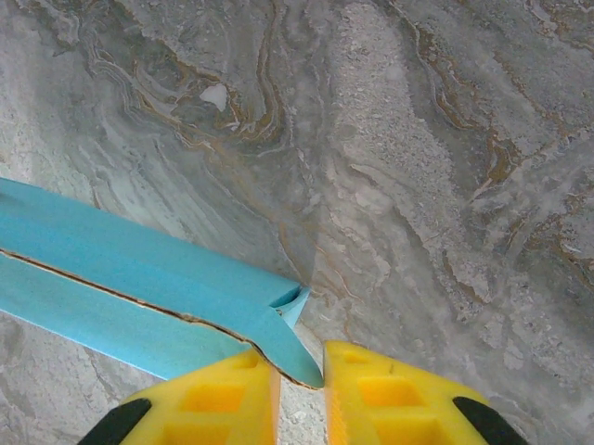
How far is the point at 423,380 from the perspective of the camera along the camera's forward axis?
2.75 inches

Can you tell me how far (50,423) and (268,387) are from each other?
0.24m

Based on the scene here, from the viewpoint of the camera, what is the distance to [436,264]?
226 millimetres

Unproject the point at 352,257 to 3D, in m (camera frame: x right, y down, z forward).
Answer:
(0.034, 0.022, 0.231)

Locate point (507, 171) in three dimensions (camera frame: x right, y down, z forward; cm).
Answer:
(13.5, -3.3, 23.3)

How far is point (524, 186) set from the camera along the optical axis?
230 mm

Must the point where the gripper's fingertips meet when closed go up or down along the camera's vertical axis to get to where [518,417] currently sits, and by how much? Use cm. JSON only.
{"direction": "down", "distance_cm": 7.7}

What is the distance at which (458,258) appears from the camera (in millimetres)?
226

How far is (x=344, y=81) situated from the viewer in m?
0.25

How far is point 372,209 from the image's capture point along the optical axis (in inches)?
9.27

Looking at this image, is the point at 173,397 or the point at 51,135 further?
the point at 51,135

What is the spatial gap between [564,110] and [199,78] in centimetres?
25.2

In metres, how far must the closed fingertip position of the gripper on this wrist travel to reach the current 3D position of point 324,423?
0.15

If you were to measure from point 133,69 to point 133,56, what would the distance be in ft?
0.04

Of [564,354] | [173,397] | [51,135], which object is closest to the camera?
[173,397]

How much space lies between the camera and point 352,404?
0.206 feet

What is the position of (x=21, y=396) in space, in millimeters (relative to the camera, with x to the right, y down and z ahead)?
(-177, 111, 230)

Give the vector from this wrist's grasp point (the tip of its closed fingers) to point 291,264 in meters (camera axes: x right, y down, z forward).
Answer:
(-0.005, -0.009, 0.139)

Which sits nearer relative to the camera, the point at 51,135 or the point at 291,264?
the point at 291,264

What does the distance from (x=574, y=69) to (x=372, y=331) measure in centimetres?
22.2

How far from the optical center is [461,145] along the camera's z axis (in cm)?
23.9

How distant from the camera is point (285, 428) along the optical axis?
215mm

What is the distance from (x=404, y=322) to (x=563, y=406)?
9.9cm

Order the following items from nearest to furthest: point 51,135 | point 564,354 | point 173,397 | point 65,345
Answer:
point 173,397 < point 564,354 < point 65,345 < point 51,135

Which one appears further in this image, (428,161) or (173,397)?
(428,161)

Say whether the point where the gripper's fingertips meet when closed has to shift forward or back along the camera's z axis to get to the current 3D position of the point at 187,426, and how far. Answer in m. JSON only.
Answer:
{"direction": "back", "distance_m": 0.034}

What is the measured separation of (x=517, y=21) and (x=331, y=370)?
0.943ft
